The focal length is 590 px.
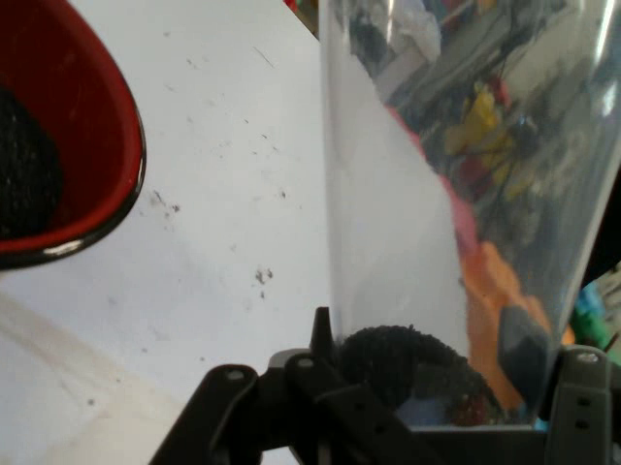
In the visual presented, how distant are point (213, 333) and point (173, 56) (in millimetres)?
219

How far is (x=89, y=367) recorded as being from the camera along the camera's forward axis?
22.5 centimetres

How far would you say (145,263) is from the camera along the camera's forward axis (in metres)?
0.278

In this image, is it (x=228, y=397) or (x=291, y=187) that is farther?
(x=291, y=187)

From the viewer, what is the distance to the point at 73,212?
205mm

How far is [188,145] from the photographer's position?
0.363m

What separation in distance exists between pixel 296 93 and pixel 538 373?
43.7cm

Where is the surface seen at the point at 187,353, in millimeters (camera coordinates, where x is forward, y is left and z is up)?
(266, 55, -54)

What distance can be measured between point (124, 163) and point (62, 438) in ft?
0.321

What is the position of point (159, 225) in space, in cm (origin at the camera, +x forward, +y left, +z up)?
(30.1, 7.7, 0.4)

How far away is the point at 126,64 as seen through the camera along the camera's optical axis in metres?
0.364

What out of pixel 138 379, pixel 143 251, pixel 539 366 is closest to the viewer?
pixel 539 366

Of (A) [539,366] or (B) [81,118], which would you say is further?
(B) [81,118]

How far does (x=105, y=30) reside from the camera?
36.8 centimetres

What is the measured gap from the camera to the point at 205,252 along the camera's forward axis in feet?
1.037

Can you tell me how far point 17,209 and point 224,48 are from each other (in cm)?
32.5

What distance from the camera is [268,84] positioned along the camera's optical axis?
50.8cm
